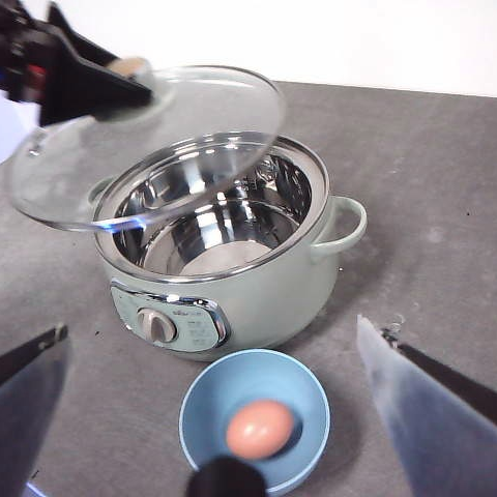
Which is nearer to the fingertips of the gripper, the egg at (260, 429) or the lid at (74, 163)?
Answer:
For the egg at (260, 429) versus the lid at (74, 163), the item nearer the tool tip is the egg.
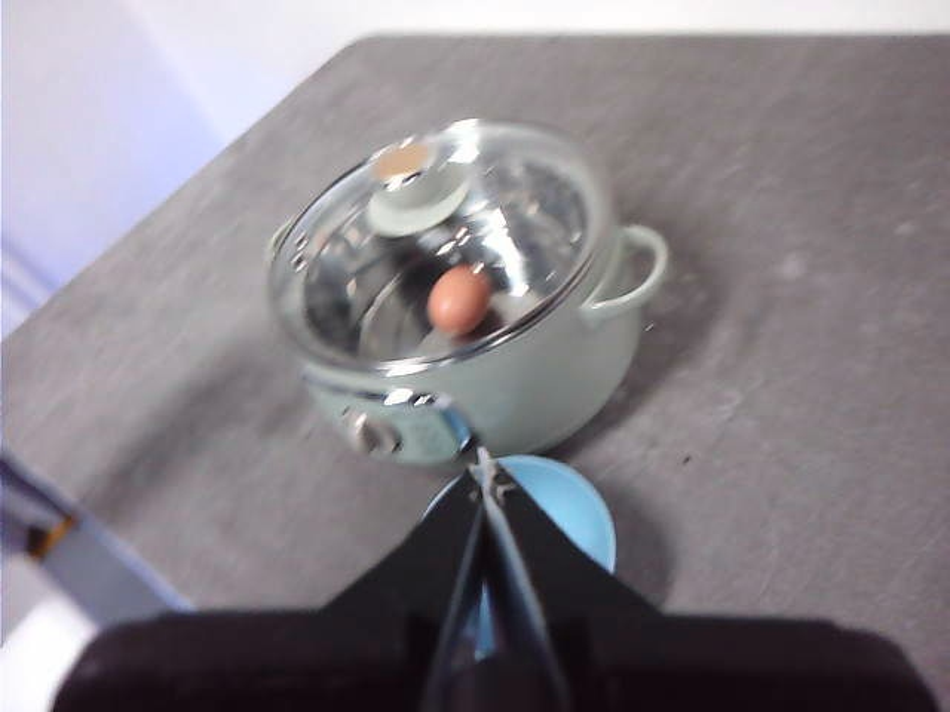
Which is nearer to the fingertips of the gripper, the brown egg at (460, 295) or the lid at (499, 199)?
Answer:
For the brown egg at (460, 295) versus the lid at (499, 199), the item nearer the tool tip is the brown egg.
